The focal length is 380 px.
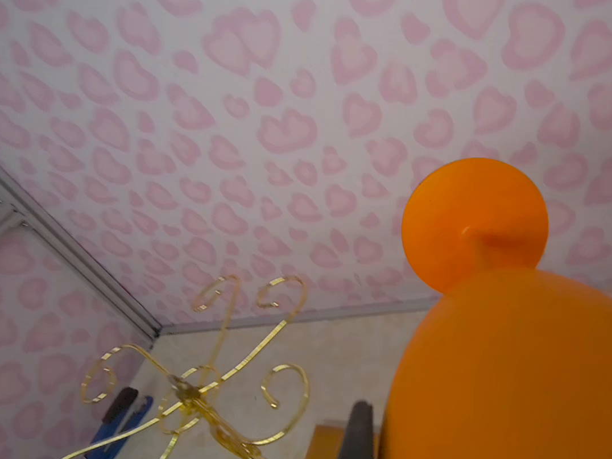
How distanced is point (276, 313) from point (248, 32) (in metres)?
0.565

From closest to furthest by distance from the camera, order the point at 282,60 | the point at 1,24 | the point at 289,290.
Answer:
the point at 282,60, the point at 1,24, the point at 289,290

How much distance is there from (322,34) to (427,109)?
16.6 centimetres

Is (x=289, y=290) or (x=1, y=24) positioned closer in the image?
(x=1, y=24)

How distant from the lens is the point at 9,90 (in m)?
0.713

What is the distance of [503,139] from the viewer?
481 mm

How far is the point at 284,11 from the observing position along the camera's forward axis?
1.590 feet

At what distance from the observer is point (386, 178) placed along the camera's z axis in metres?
0.585

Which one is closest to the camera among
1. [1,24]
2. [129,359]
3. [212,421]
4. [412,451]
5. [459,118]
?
[412,451]

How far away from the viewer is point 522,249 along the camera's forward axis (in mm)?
176

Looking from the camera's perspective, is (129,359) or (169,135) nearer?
(169,135)

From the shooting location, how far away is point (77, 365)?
0.948 meters

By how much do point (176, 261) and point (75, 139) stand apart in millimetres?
283

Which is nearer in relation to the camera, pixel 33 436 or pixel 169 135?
pixel 169 135

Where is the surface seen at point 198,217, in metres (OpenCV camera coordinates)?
(-0.195, -0.024, 0.778)

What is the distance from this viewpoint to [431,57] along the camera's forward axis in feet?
1.483

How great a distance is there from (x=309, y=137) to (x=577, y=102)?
0.373 meters

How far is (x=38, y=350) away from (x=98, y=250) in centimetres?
20.6

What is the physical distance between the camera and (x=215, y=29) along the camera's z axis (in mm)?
533

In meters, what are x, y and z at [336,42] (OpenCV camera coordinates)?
(0.043, -0.228, 0.485)

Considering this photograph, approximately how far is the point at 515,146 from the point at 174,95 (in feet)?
1.675

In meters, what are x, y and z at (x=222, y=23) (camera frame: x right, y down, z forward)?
(-0.106, -0.258, 0.524)

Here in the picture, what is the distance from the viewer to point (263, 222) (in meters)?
0.731
